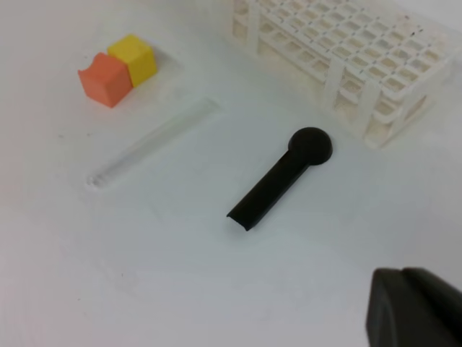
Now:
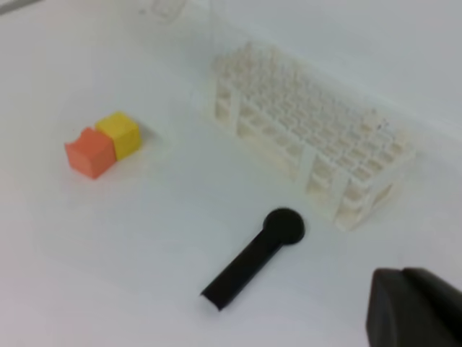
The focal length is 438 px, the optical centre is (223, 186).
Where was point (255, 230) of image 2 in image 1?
[281, 151]
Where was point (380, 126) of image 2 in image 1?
[413, 32]
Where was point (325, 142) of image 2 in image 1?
[353, 52]
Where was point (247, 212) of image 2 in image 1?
[271, 135]
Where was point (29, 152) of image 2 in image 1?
[43, 82]
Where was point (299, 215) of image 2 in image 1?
[326, 134]
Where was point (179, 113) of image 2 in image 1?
[194, 33]
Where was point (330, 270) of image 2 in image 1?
[360, 188]
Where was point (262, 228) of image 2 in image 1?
[287, 149]
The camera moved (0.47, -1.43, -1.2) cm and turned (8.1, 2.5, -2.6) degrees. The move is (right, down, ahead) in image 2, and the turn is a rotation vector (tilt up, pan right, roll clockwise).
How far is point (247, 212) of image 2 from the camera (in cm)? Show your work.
In image 1: (271, 135)
Lens distortion: small
With the camera's turn undone = (271, 135) rotated by (-8.1, -2.5, 2.6) degrees = (252, 199)
Shift in y = 199 - 212 = -13 px
Pixels from centre = 199 - 186 = 13 px
Depth = (focal length * move down - pixels from centre * move ahead) / shift = (438 * (-1.43) - 13 * (-1.2)) / (-13) = (-626.34 - (-15.6)) / (-13) = -610.74 / (-13) = 47.0 cm
